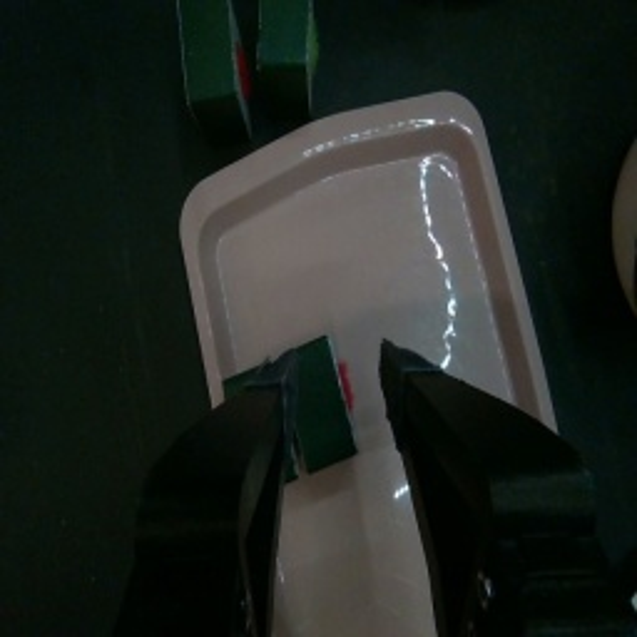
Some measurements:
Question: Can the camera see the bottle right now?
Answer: No.

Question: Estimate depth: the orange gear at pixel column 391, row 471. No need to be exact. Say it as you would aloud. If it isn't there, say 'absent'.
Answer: absent

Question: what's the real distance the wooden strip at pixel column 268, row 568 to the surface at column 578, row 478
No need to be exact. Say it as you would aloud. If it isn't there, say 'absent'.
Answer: absent

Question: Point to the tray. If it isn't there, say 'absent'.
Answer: column 374, row 237

